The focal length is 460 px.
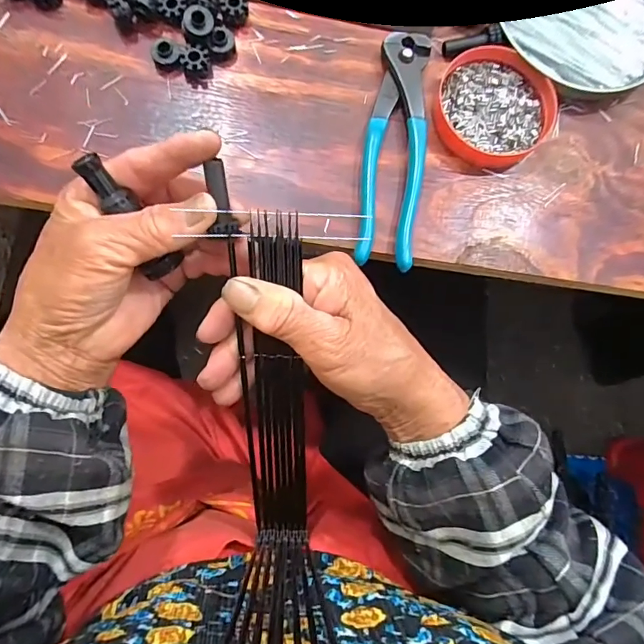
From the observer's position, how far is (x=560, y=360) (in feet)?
3.537

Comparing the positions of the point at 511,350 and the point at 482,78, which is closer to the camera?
the point at 482,78

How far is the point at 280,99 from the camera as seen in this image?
0.313 metres

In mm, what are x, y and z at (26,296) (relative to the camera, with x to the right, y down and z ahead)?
(-141, -12, 218)

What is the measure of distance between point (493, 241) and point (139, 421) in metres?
0.366

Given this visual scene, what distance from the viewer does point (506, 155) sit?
12.30 inches

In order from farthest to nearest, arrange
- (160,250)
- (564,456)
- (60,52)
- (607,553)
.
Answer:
1. (564,456)
2. (60,52)
3. (607,553)
4. (160,250)

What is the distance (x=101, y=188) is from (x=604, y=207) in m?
0.318

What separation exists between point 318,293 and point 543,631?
0.216 metres

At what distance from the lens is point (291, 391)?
0.887 feet

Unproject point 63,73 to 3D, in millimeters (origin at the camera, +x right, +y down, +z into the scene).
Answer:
(-170, -164, 300)

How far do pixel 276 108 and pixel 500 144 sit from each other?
0.155 metres

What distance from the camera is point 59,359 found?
227 mm

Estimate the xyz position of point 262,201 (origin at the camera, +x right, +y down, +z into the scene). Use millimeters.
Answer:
(-38, -78, 296)

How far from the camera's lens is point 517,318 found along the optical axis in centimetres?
107.1

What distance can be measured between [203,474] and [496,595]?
296 millimetres

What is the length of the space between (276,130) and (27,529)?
27.8 centimetres

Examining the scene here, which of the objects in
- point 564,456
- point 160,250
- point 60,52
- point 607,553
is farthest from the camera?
point 564,456

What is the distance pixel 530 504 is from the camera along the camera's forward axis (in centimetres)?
23.0

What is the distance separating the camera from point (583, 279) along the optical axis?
0.306 m

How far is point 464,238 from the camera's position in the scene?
0.304 meters

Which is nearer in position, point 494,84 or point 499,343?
point 494,84

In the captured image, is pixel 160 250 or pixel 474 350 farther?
pixel 474 350
